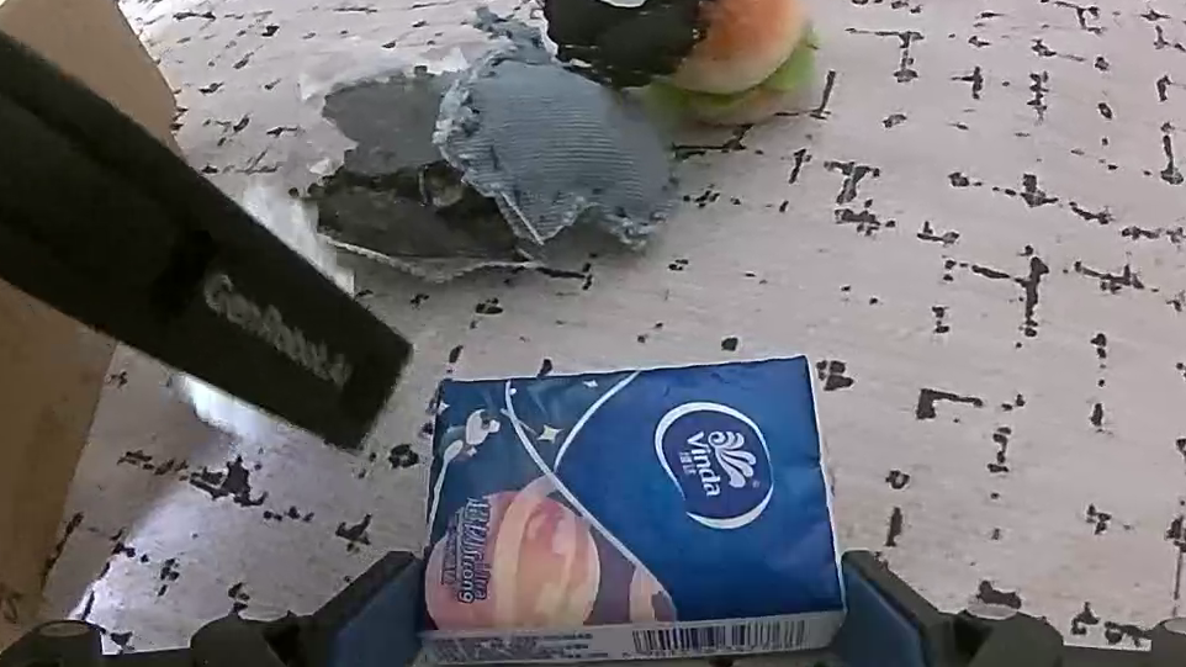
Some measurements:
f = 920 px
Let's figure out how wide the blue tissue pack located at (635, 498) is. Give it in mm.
62 millimeters or so.

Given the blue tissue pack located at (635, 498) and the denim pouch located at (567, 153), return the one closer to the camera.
Pretty sure it's the blue tissue pack.

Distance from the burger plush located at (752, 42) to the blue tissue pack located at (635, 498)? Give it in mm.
roughly 137 millimeters

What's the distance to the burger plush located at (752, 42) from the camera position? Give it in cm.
It's roughly 22.7 centimeters from the lens.

